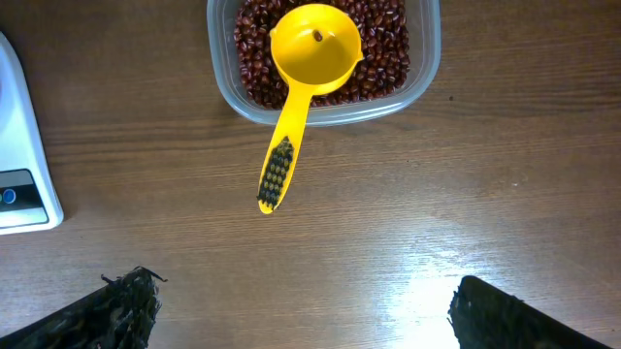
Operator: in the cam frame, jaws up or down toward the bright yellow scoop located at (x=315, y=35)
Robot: Up.
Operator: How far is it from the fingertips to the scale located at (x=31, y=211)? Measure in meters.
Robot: 0.338 m.
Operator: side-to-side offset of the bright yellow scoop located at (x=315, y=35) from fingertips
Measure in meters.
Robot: Right by 0.005 m.
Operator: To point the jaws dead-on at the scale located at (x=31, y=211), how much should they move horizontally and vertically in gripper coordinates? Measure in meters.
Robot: Left by 0.268 m, down by 0.087 m.
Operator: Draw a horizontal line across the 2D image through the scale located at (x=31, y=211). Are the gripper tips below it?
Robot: Yes.
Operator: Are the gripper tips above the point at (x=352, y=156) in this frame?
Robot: No.
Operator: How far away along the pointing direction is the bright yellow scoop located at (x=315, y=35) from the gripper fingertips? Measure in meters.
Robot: 0.200 m.
